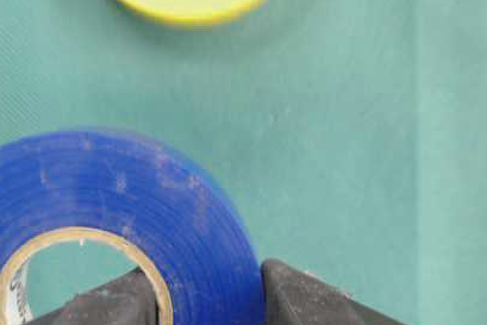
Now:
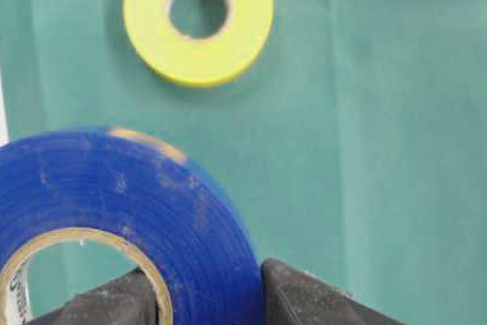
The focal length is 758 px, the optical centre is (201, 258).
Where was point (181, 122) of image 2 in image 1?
[161, 84]
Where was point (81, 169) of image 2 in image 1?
moved
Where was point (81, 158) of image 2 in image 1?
moved
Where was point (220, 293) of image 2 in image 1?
moved
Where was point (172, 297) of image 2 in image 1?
moved
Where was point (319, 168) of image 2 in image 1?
[382, 161]
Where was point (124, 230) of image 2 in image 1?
moved
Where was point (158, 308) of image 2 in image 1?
moved
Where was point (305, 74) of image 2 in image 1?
[363, 8]
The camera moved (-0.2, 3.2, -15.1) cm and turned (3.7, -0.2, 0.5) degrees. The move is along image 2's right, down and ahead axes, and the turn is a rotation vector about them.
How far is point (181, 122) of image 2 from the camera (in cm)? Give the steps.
Same point in image 1: (161, 84)
Lens distortion: small
With the camera's turn undone = (161, 84) rotated by (-3.7, 0.2, -0.5) degrees = (163, 135)
Disparity in x = 163 - 181 = -18 px
Pixels from centre = 163 - 201 = -38 px
Depth = (focal length × move right - pixels from centre × move ahead) / disparity = (758 × (-0.2) - (-38) × (-15.1)) / (-18) = (-151.6 - 573.8) / (-18) = -725.4 / (-18) = 40.3 cm
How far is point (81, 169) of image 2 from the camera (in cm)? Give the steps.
Same point in image 1: it moved, so can't triangulate
Depth by eye ≈ 14.4 cm
